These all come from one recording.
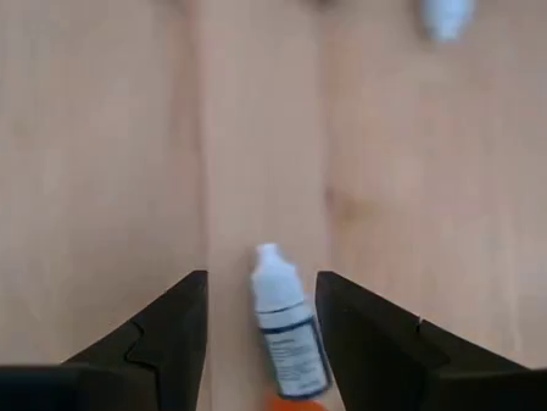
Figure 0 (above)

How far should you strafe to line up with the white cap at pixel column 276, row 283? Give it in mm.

Right by 5 mm.

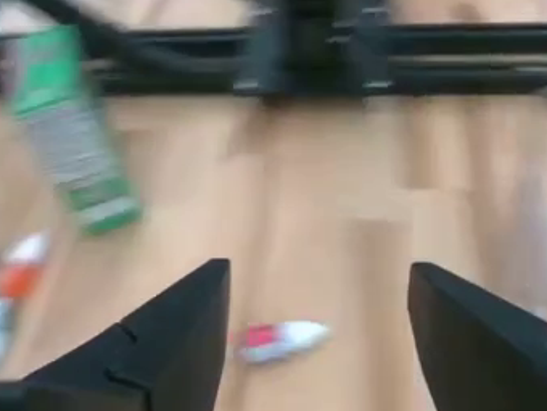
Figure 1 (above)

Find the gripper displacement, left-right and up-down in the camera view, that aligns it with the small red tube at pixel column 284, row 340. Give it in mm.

Left by 9 mm; down by 127 mm.

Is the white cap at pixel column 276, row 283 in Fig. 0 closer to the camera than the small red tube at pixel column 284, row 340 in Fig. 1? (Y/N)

Y.

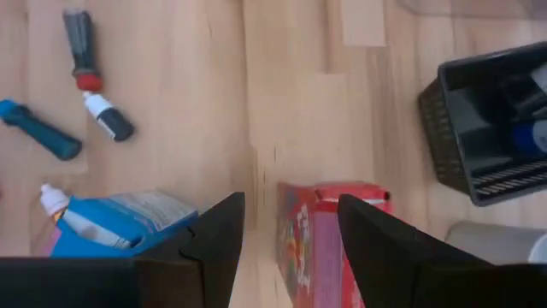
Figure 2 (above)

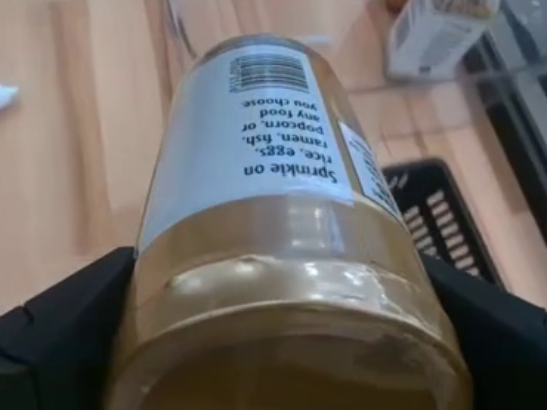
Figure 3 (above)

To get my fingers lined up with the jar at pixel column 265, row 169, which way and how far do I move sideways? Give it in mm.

Left by 5 mm.

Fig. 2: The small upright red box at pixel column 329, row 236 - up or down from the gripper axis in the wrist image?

Down.

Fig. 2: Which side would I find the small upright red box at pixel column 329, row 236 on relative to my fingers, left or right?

Right.

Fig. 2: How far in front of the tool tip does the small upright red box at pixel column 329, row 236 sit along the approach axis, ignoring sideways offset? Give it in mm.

6 mm.

